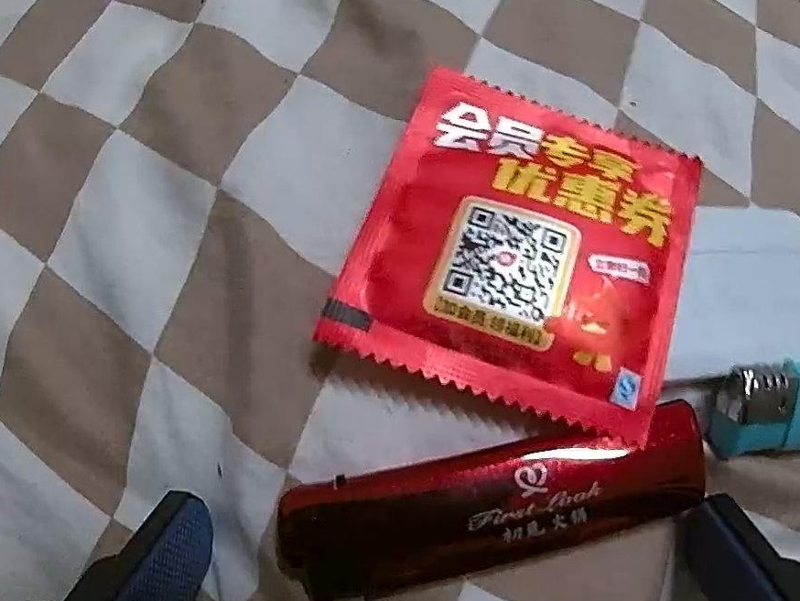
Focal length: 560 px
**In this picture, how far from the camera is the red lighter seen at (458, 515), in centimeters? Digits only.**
9.5

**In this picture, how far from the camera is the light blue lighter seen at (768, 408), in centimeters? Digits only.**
10.0

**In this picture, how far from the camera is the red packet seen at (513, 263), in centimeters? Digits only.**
10.4

